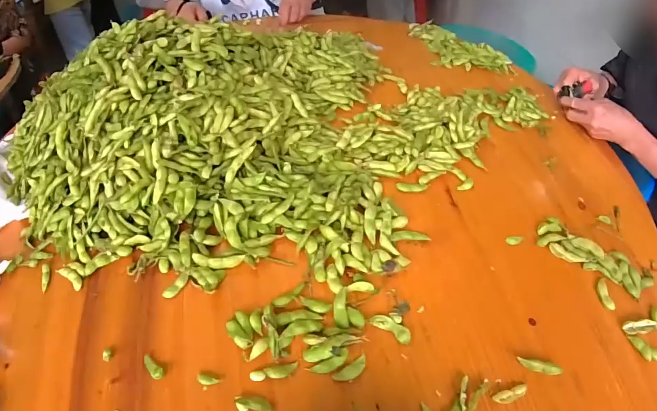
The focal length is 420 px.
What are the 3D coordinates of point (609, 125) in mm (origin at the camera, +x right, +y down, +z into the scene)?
(469, -160, 592)

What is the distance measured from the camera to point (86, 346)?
388mm

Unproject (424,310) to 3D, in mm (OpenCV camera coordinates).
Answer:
(96, 104, 402)

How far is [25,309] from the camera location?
0.424 metres

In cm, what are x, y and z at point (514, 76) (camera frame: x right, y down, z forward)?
(37.5, -28.4, 78.6)

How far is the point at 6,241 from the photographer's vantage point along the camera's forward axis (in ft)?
1.657

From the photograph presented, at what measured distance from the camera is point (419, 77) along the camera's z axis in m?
0.758

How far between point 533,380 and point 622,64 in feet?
2.717

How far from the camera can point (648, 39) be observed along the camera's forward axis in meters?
0.656

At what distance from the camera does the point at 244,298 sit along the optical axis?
42.3 cm

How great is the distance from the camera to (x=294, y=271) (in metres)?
0.449

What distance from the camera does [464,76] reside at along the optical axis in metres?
0.773

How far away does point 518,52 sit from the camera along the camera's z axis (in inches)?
64.14
